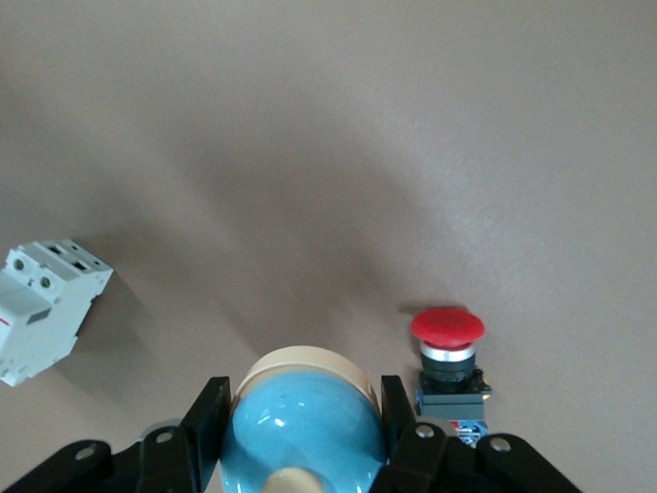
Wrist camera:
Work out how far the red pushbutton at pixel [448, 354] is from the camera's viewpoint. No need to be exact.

0.20 meters

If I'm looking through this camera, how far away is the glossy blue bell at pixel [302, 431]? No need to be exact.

0.12 meters

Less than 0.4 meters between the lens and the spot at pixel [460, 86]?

Yes

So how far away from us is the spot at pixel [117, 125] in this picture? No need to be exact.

0.24 meters

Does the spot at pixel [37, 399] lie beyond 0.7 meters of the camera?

No

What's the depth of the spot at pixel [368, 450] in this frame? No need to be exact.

0.13 meters

